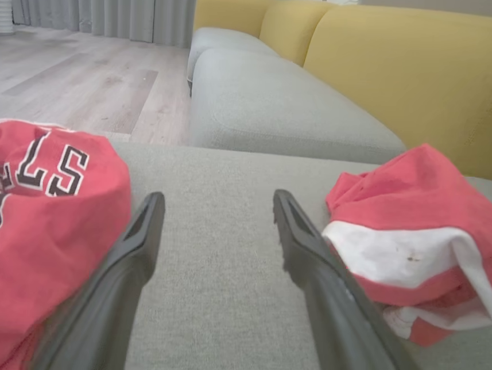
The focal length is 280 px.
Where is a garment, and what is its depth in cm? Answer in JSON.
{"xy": [418, 243], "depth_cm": 16.0}
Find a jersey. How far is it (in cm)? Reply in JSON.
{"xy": [10, 225], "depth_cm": 17.3}
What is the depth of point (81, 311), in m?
0.061
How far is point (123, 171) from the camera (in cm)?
27.0
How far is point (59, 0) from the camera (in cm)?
321.2
